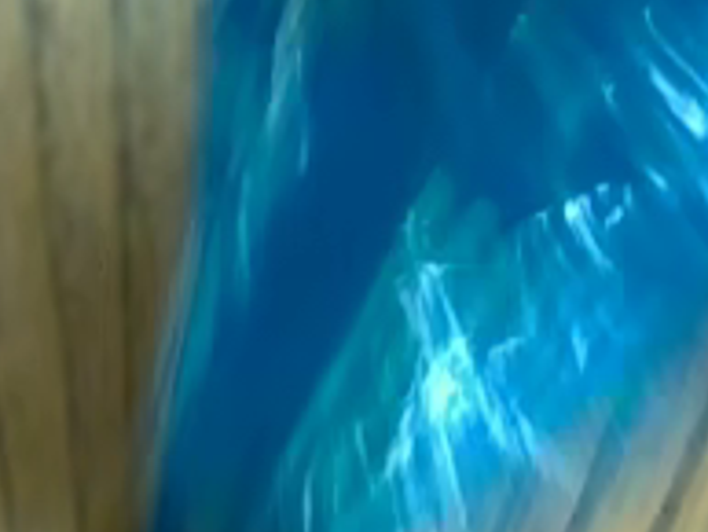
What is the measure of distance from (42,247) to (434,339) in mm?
44

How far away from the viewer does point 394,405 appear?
0.132 m

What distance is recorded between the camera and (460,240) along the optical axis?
124 millimetres

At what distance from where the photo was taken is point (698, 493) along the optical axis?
14.1cm

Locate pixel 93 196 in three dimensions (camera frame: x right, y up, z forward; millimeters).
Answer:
(-28, 7, 128)

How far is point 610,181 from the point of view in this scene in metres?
0.124

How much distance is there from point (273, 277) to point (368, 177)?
0.047ft

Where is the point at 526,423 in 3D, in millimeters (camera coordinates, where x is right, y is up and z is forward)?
(19, -18, 137)

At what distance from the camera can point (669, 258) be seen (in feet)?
0.420

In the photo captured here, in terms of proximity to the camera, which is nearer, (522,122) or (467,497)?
(522,122)

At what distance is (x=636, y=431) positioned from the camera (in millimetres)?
138

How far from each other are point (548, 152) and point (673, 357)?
0.029m

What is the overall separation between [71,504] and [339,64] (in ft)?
0.214

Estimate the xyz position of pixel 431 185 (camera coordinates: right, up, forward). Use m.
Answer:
(0.007, 0.008, 0.122)

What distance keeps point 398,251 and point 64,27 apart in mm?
41

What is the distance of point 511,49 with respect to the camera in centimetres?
11.8

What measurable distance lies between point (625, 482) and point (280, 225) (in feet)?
0.171

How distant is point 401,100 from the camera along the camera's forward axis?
119mm

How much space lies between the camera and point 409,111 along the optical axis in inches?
4.70
